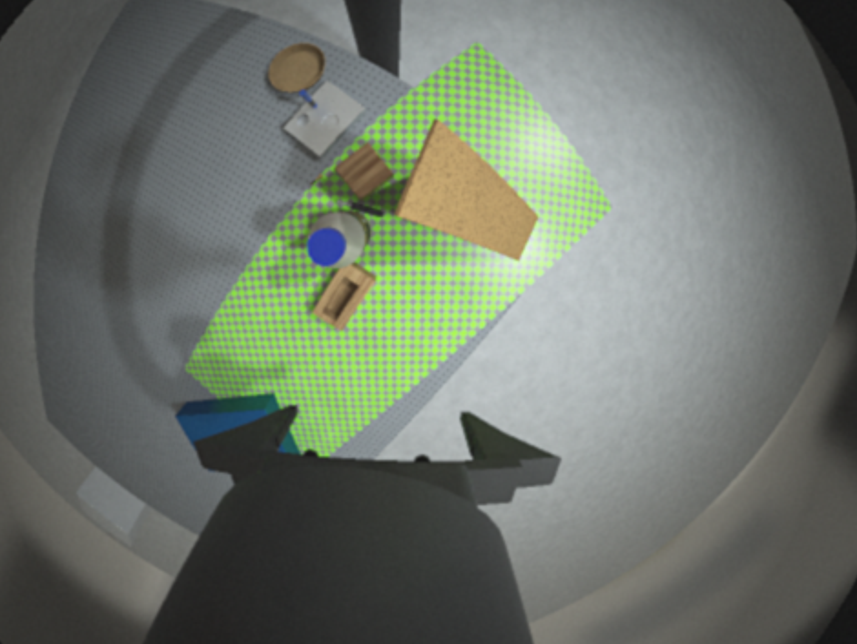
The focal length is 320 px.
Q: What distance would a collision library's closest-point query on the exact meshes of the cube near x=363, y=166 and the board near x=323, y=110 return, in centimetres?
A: 2.8 centimetres
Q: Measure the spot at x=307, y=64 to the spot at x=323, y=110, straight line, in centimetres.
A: 7.7 centimetres
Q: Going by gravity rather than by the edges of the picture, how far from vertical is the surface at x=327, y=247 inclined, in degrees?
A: 90 degrees
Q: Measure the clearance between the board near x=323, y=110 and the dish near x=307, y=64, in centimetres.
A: 1.0 centimetres
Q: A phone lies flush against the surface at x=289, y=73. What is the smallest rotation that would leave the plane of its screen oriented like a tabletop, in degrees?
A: 2 degrees
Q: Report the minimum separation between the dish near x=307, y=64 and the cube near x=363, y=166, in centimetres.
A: 10.8 centimetres
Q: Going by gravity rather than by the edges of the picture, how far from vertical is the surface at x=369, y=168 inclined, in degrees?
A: 90 degrees
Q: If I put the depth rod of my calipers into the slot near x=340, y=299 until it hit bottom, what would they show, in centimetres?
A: 2.3 centimetres
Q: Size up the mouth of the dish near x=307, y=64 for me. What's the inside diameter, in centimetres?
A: 6.7 centimetres
